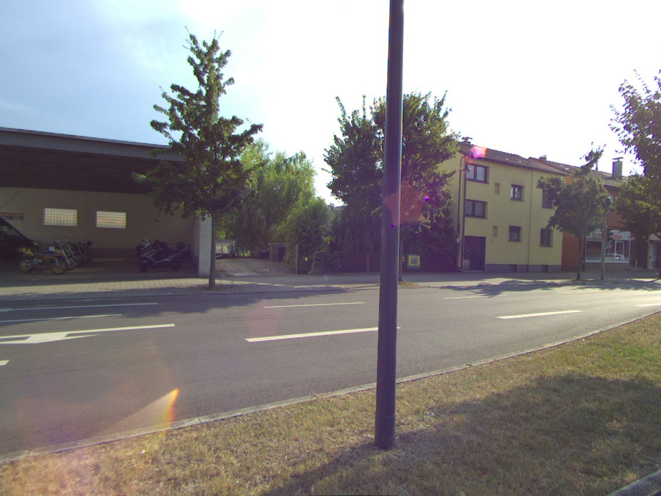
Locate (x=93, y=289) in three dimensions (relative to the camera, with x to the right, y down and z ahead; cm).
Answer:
(-706, 119, 1265)

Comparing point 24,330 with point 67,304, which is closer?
point 24,330

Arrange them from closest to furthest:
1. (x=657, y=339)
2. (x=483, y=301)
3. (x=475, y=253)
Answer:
(x=657, y=339)
(x=483, y=301)
(x=475, y=253)

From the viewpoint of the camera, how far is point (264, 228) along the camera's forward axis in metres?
27.9

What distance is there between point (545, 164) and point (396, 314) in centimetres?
2711

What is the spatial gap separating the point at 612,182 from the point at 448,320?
95.6 feet

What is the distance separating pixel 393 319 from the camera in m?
8.42

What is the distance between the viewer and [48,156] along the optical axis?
18.7m

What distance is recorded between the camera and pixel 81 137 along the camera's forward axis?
52.6 feet

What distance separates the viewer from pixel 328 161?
720 inches

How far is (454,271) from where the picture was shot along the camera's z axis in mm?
23403

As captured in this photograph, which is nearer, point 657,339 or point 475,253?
point 657,339

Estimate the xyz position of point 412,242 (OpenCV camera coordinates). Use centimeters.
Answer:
(482, -32, 2369)

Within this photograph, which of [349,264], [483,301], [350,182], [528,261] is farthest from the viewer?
[528,261]

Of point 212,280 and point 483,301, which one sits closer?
point 483,301

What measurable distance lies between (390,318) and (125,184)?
79.0 feet

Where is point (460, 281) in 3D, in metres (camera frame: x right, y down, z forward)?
(6.08, 1.49, 18.56)

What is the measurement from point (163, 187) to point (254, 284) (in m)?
4.38

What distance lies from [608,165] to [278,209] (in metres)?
32.7

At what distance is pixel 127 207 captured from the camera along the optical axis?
33769 millimetres

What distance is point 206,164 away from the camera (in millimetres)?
14080

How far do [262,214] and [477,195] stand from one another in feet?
46.1

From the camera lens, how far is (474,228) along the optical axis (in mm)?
25648
